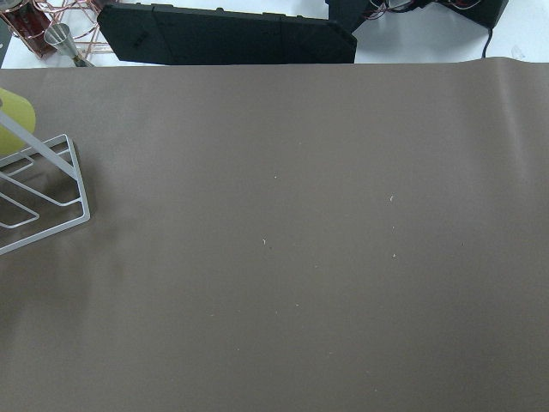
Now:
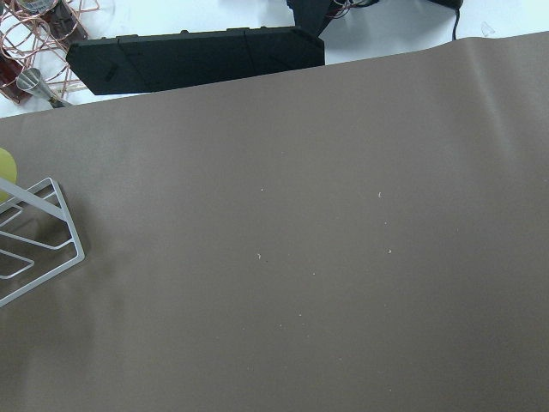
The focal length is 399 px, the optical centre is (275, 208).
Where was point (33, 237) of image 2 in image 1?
[41, 191]
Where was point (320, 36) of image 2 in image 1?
[353, 34]
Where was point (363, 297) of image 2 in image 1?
[361, 296]
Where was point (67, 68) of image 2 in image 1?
[95, 29]
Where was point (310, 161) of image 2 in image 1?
[326, 156]
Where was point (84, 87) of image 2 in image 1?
[109, 51]
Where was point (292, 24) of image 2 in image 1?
[326, 18]
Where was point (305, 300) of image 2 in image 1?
[304, 291]
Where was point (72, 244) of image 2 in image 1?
[79, 203]
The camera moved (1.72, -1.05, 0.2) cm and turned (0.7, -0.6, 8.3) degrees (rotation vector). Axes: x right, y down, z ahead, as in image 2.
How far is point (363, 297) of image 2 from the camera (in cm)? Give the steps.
Same point in image 1: (361, 296)
Lens distortion: small
Without the rotation = (361, 296) rotated by (-0.7, 0.6, -8.3) degrees = (378, 288)
Shift in x = 378 - 363 = 15 px
Pixels from centre = 378 - 275 = 103 px
Depth = (focal length * move right - pixels from centre * move ahead) / shift = (399 * 1.72 - 103 * 0.2) / 15 = (686.28 - 20.6) / 15 = 665.68 / 15 = 44.4 cm
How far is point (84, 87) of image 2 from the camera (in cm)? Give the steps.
Same point in image 1: (109, 51)
Lens distortion: small
Without the rotation = (109, 51) rotated by (-0.7, 0.6, -8.3) degrees = (94, 82)
Shift in x = 94 - 84 = 10 px
Pixels from centre = 94 - 275 = -181 px
Depth = (focal length * move right - pixels from centre * move ahead) / shift = (399 * 1.72 - (-181) * 0.2) / 10 = (686.28 - (-36.2)) / 10 = 722.48 / 10 = 72.2 cm
